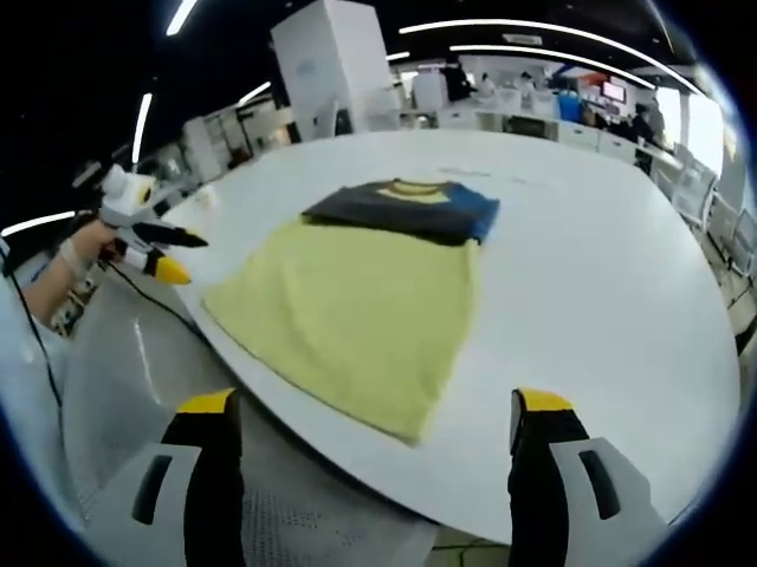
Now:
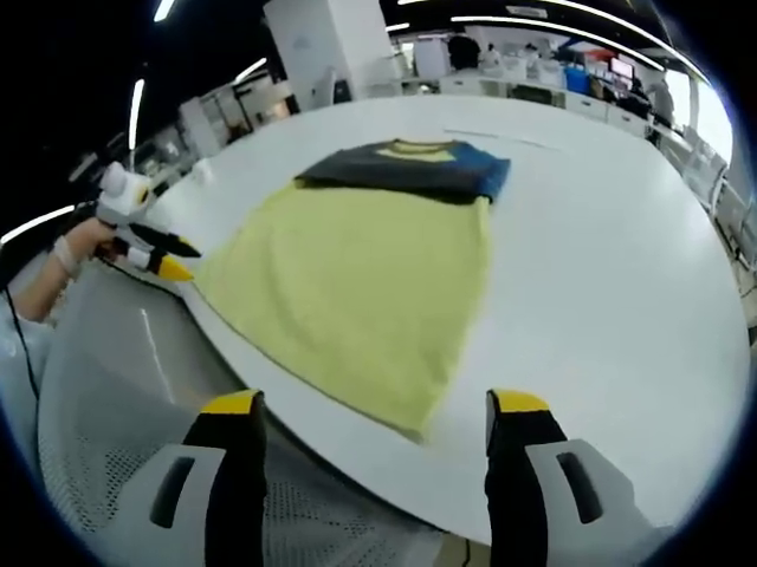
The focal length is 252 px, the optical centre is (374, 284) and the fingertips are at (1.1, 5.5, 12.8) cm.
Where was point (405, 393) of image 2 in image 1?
[401, 407]
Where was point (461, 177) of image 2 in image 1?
[454, 219]
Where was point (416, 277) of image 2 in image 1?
[413, 311]
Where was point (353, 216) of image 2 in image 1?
[356, 255]
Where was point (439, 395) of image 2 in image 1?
[432, 409]
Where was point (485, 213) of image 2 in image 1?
[474, 254]
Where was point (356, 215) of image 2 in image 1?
[360, 254]
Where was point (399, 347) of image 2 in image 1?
[397, 370]
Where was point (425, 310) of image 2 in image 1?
[420, 339]
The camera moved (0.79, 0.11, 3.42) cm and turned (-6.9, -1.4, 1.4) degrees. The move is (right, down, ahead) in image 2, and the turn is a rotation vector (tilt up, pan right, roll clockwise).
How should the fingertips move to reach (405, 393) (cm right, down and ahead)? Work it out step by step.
In image 1: (401, 407)
Lens distortion: too large to triangulate
Depth ≈ 15.1 cm
Right of the camera ≈ 2.0 cm
Down from the camera ≈ 7.1 cm
From the fingertips = (right, down, depth) − fingertips = (2.0, 7.1, 15.1) − (1.1, 5.5, 12.8) = (0.9, 1.6, 2.3) cm
Between the fingers? no
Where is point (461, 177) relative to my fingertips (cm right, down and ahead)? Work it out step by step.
In image 1: (454, 219)
Lens distortion: too large to triangulate
Depth ≈ 27.9 cm
Right of the camera ≈ 10.9 cm
Down from the camera ≈ -13.3 cm
From the fingertips = (right, down, depth) − fingertips = (10.9, -13.3, 27.9) − (1.1, 5.5, 12.8) = (9.8, -18.8, 15.1) cm
Between the fingers? no
